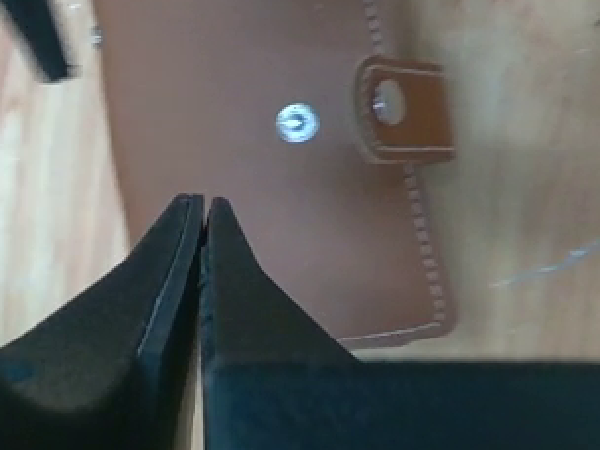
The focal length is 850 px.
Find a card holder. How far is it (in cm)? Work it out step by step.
Position in the image: (273, 113)
Edge pixels: (113, 154), (448, 99)
Size in the image = √((448 - 113)² + (154 - 99)²) = 339 px
True size ≈ 8.5 cm
Depth = focal length × true size / size in the image = 850 × 8.5 / 339 = 21.3 cm
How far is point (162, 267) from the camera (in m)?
0.108
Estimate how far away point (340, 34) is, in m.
0.192
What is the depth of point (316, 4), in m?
0.195
